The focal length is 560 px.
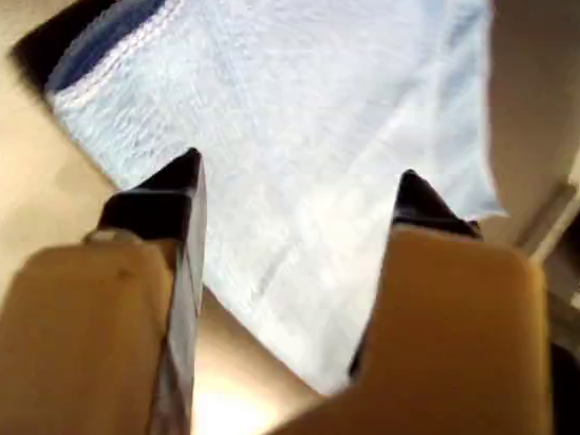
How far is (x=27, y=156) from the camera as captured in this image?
0.125m

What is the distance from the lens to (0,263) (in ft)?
0.449

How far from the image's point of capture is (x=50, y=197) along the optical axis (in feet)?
0.443

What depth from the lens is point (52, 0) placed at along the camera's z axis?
0.108 metres

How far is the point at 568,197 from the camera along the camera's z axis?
2.363 feet

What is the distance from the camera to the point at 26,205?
13.2 cm
